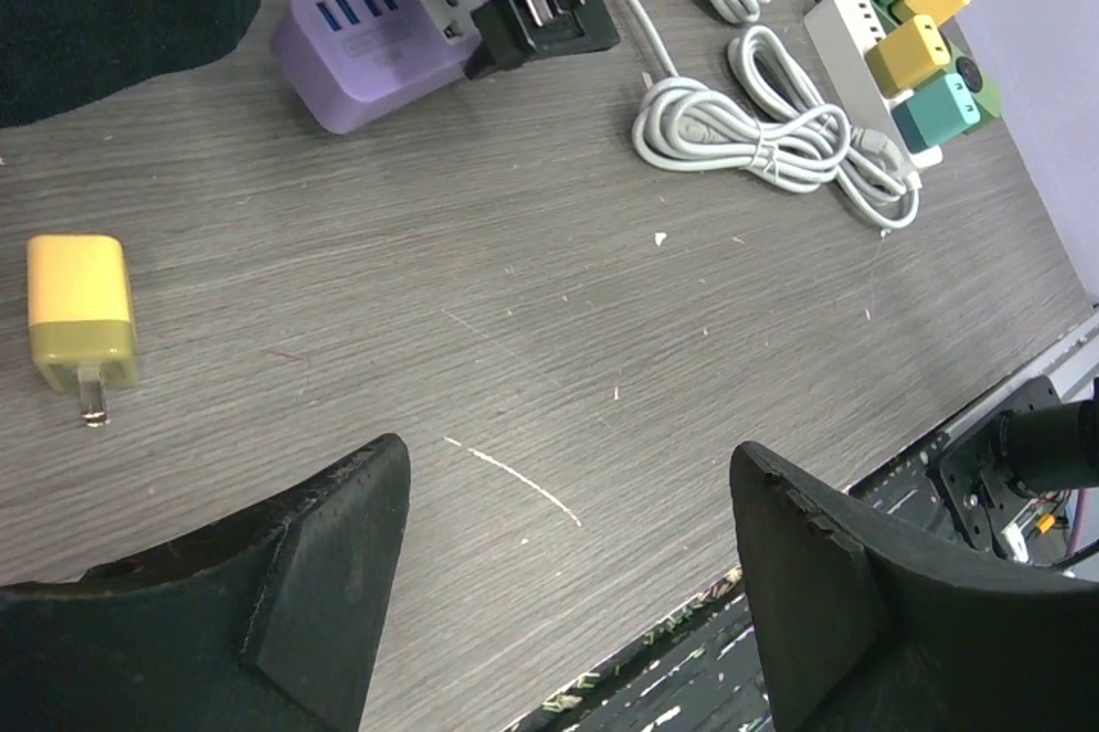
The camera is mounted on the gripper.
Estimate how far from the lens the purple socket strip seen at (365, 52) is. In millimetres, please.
271mm, roughly.
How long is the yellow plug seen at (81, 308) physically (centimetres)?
around 6.4cm
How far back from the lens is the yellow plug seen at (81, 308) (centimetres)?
I'd say 21.1cm.
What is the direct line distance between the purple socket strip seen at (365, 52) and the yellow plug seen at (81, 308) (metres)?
I get 0.146m.
